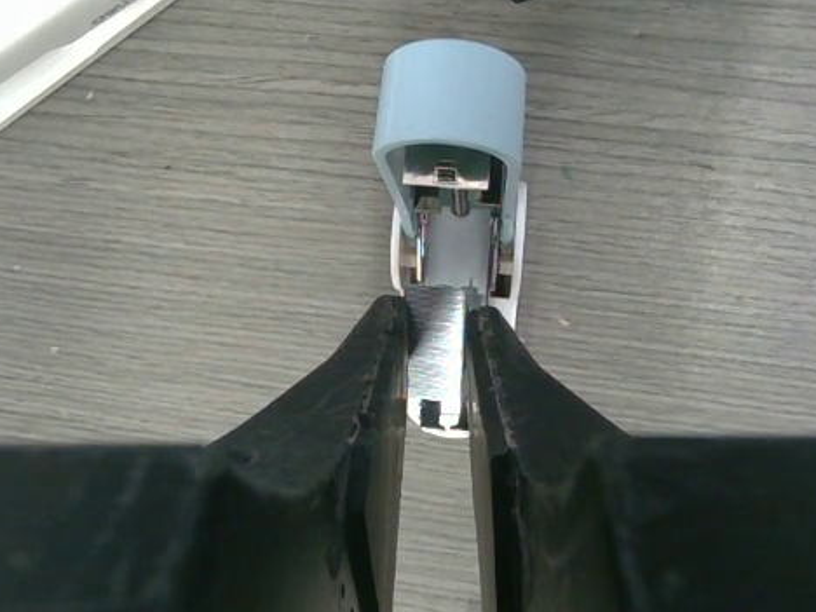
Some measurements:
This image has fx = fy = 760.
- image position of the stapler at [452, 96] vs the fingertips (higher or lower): higher
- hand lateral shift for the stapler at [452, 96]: right 0.003 m
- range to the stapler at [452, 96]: 0.103 m
